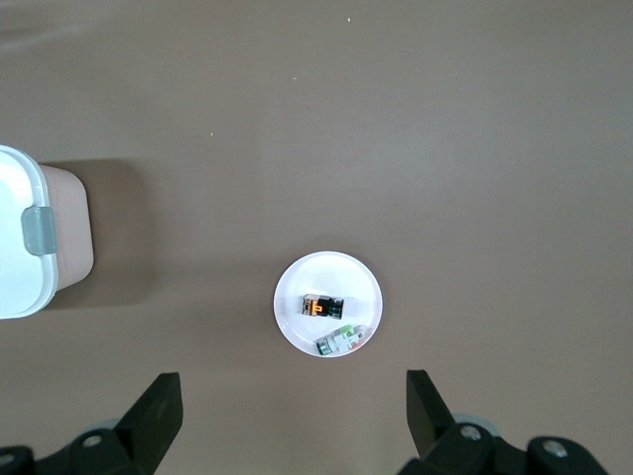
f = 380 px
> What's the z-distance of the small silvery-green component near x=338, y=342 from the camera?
64.5 centimeters
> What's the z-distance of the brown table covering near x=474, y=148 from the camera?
63.4 centimeters
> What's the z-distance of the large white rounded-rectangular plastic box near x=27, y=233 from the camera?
50.8 centimeters
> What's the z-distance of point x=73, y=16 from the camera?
63.3 centimeters
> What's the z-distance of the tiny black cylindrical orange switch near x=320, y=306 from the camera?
63.0 centimeters
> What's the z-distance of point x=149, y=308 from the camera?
67.8 centimeters
